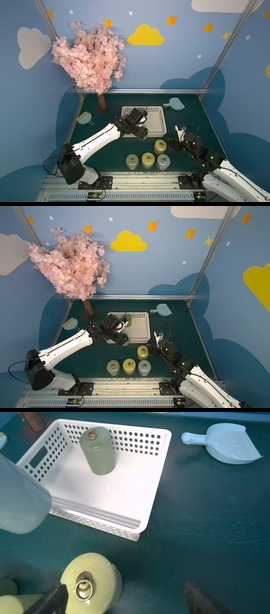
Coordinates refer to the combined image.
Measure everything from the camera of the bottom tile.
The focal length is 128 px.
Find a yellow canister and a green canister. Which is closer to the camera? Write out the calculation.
Yellow canister: pixel (91, 585), depth ≈ 17.1 cm
Green canister: pixel (99, 453), depth ≈ 31.7 cm
Depths: 17.1 < 31.7
Closer to the camera: yellow canister
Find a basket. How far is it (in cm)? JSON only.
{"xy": [99, 524], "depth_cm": 26.4}
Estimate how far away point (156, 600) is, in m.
0.24
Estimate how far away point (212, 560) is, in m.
0.26
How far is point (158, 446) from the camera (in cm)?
34.0
